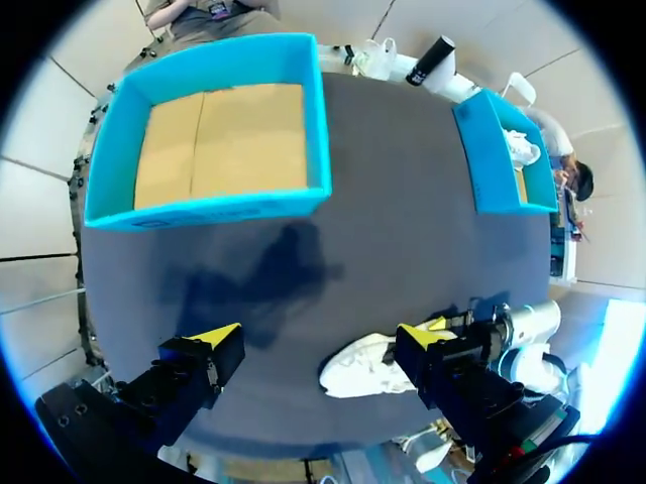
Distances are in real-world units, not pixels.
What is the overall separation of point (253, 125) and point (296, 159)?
11.0cm

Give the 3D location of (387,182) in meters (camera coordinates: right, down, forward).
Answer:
(0.127, -0.125, 0.384)

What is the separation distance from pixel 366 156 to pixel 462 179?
26.2cm

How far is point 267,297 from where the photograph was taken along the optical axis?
352 millimetres

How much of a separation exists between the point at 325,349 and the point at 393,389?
0.149m

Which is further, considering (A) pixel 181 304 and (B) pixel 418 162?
(B) pixel 418 162

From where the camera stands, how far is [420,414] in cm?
41.9

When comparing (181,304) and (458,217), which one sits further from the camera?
(458,217)

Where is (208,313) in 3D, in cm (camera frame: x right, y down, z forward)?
(-20.4, 12.0, 33.4)

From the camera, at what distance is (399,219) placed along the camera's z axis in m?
0.389

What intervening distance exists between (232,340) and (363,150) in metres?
0.387

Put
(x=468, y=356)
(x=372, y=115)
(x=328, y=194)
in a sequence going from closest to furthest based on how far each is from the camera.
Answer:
(x=468, y=356) < (x=328, y=194) < (x=372, y=115)

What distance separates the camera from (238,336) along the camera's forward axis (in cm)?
9.5

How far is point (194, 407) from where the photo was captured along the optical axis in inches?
1.84

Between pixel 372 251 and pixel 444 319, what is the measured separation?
0.213 metres

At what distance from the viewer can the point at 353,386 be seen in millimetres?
309

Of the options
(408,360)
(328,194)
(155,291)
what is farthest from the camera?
(155,291)

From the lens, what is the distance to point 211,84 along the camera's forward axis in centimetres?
29.6

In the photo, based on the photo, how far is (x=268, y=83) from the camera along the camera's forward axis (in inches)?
13.15

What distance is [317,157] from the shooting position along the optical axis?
246mm

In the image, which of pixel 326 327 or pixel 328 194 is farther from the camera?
pixel 326 327

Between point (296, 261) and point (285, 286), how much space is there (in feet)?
0.156

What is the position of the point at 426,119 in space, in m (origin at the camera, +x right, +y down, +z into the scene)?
(0.253, -0.307, 0.402)
